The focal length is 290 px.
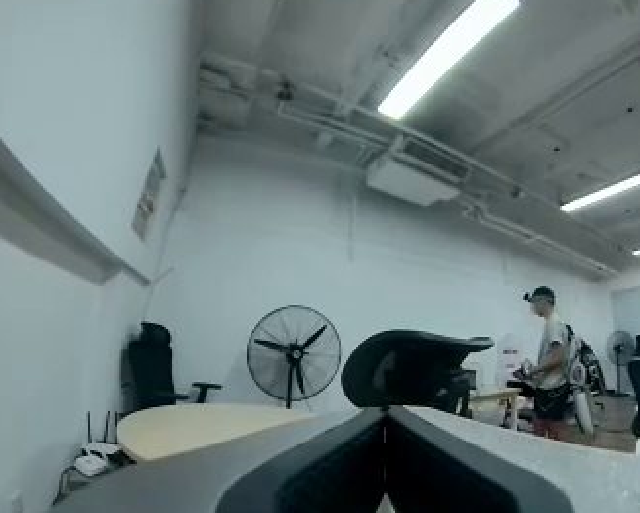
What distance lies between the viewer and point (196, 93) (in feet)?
7.690

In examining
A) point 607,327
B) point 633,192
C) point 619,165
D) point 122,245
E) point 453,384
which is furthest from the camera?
point 607,327

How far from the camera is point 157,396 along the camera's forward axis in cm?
182.4

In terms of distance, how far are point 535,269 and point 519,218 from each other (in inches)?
45.76

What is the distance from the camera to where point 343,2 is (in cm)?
170.4

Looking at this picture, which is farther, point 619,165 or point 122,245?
point 619,165

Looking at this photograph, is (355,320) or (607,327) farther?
(607,327)

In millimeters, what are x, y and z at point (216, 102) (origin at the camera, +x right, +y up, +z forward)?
(-970, 1359, 2510)

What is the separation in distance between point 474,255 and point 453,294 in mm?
753

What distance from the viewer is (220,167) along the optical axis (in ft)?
9.327

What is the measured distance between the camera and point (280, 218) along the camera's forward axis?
2.950 meters

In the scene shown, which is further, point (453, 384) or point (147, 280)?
point (147, 280)

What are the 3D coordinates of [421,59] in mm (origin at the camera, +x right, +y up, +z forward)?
(578, 1233, 1554)

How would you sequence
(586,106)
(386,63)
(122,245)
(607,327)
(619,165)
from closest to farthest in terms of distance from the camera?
(122,245), (386,63), (586,106), (619,165), (607,327)

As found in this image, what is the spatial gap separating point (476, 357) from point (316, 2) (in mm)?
4113

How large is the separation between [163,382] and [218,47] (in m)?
2.537

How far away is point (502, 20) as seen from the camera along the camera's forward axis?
113.7 centimetres

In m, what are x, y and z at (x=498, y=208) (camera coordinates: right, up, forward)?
(2.553, 0.716, 3.740)

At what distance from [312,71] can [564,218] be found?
16.720ft

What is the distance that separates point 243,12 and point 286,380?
9.090 ft

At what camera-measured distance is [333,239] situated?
3098mm

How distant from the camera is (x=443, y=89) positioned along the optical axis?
240.2 cm

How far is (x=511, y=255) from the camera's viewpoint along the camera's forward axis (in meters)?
4.069
